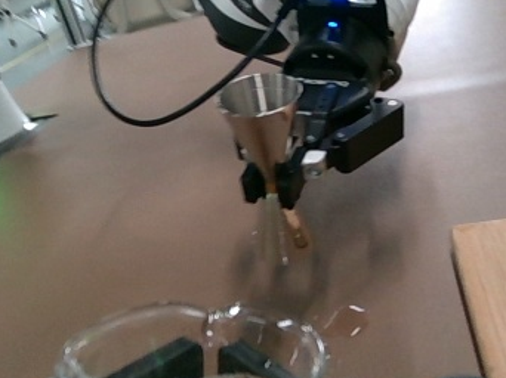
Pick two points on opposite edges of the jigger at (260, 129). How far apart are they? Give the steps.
Physical span ≈ 3.7 cm
Edge pixels: (228, 124), (290, 135)
Span in the image = √((290 - 228)² + (135 - 124)²) = 63 px
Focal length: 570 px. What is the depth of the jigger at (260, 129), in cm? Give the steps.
Depth = focal length · physical span / span in the image = 570 · 3.7 / 63 = 33.5 cm
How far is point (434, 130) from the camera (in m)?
0.572
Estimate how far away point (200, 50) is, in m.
1.130
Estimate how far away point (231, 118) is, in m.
0.331
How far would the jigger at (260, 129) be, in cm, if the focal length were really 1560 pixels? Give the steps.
Depth = focal length · physical span / span in the image = 1560 · 3.7 / 63 = 91.6 cm
